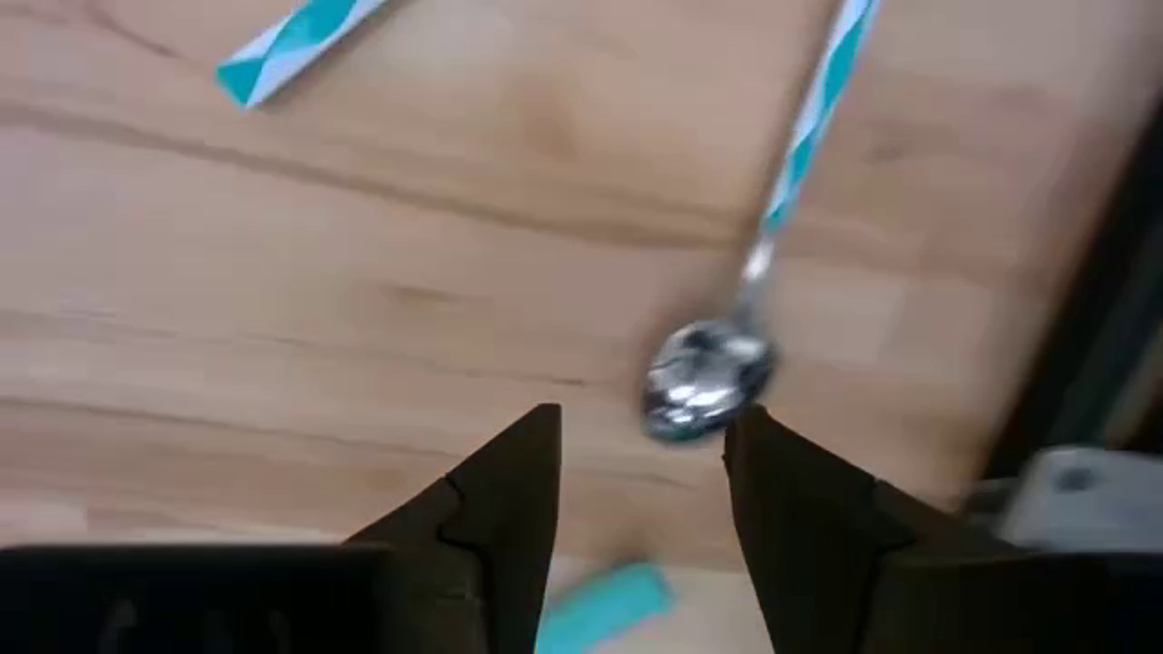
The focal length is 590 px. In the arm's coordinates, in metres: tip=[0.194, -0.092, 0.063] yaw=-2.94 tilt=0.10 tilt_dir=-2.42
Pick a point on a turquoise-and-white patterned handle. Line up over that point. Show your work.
Turquoise-and-white patterned handle: at (825, 84)
Spot straight below the gripper: (599, 318)
Offset right in the image: about 0.060 m
Offset up in the image: about 0.065 m
Image right, in the arm's axes = (cos(yaw), sin(yaw)) = (cos(-2.94), sin(-2.94)) = (-0.980, -0.200)
Image up, in the arm's axes = (-sin(yaw), cos(yaw)) = (0.200, -0.980)
Move = offset right * image right + offset up * image up = 0.060 * (-0.980, -0.200) + 0.065 * (0.200, -0.980) = (-0.046, -0.076) m
New position = tip + move = (0.194, -0.092) + (-0.046, -0.076) = (0.148, -0.168) m
Distance to move = sqrt((-0.046)^2 + (-0.076)^2) = 0.089 m
Lined up to begin with (within 0.02 m)? 0.089 >= 0.02, so no
